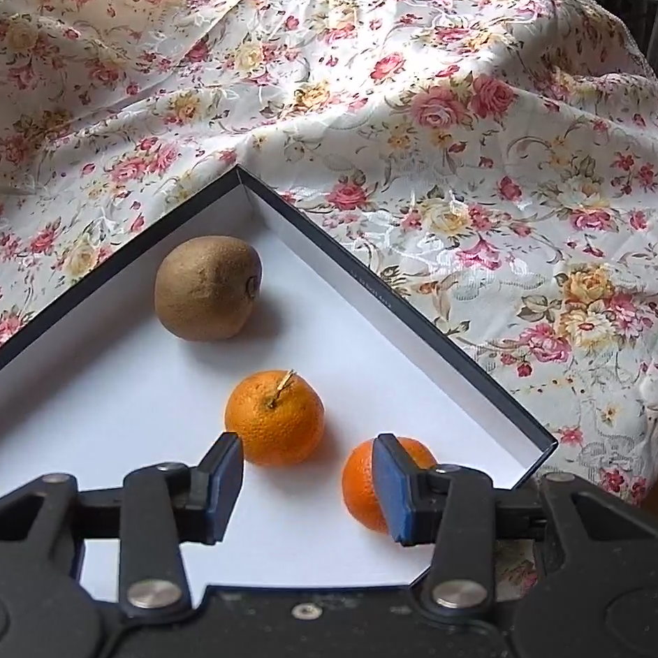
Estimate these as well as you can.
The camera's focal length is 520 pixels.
(1) Width of the tangerine at pixel (274, 409) please.
1. 0.03 m 2. 0.02 m 3. 0.04 m
Solution: 3
(2) how far away is the tangerine at pixel (274, 409) from the camera in this shot
1. 0.11 m 2. 0.21 m
Solution: 2
(3) What would you say the width of the kiwi is?
1. 0.03 m 2. 0.09 m 3. 0.05 m
Solution: 3
